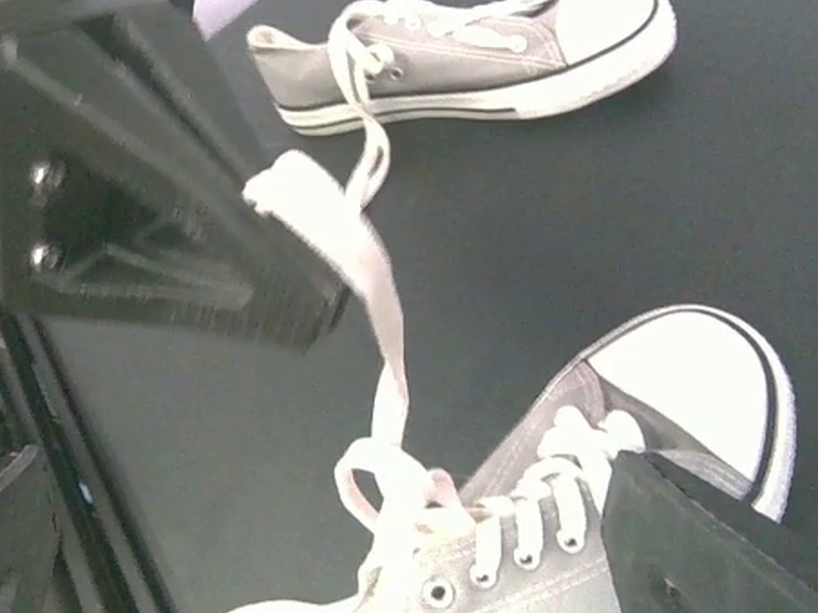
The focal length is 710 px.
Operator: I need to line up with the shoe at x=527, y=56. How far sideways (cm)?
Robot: 11.3 centimetres right.
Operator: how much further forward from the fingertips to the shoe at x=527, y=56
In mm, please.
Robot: Around 332 millimetres.
